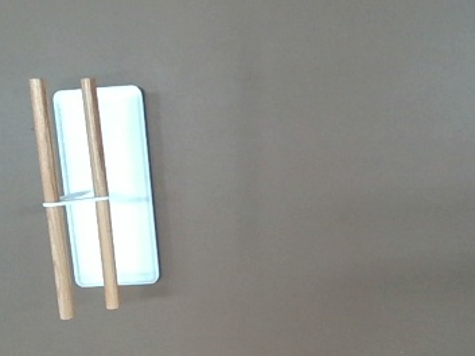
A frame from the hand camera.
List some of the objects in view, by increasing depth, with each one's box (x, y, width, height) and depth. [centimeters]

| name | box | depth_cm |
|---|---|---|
| wooden stick | [30, 79, 44, 241] | 49.6 |
| wooden stick | [81, 78, 39, 231] | 51.8 |
| white rectangular tray | [54, 86, 105, 201] | 62.6 |

